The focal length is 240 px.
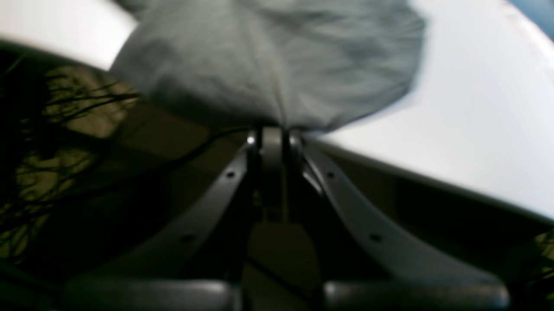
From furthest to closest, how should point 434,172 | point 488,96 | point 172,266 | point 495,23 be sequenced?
point 495,23 → point 488,96 → point 434,172 → point 172,266

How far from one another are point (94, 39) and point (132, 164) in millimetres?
828

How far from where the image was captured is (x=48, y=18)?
13.0 centimetres

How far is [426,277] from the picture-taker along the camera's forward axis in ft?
0.150

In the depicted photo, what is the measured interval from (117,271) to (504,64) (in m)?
0.480

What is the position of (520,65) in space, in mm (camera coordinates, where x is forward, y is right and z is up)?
(356, 372, 138)

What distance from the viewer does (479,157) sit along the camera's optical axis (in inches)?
7.36

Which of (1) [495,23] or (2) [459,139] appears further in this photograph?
(1) [495,23]

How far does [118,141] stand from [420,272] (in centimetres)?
103.4

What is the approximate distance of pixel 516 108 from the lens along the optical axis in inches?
10.50

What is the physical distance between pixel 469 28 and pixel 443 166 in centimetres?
33.8

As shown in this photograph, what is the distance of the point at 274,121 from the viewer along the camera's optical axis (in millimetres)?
114

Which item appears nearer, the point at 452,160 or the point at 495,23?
the point at 452,160

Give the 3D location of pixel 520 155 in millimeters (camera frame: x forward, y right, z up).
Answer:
(212, 221, 0)

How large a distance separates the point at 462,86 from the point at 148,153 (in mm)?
919

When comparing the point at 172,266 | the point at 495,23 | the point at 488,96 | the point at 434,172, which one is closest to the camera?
the point at 172,266

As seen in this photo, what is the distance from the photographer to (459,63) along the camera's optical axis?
0.277 metres

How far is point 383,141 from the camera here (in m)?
0.158

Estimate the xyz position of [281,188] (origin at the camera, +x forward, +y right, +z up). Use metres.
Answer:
(0.096, 0.002, -0.013)

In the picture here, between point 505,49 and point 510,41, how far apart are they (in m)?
0.065

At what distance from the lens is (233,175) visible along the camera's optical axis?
87 mm

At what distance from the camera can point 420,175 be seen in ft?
0.514

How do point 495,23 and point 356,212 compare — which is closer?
point 356,212
